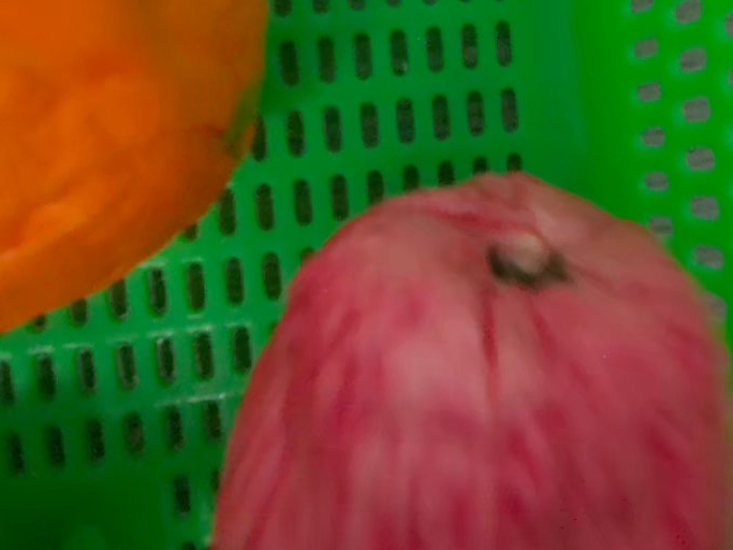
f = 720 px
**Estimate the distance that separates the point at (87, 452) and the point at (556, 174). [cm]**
10.0 centimetres or so.

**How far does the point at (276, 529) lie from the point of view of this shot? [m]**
Roughly 0.077 metres from the viewpoint.

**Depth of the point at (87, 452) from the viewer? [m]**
0.154 metres.

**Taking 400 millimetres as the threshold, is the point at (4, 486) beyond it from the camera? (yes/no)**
No

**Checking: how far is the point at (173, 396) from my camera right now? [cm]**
Its depth is about 15.0 centimetres.

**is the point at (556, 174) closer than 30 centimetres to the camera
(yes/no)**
Yes

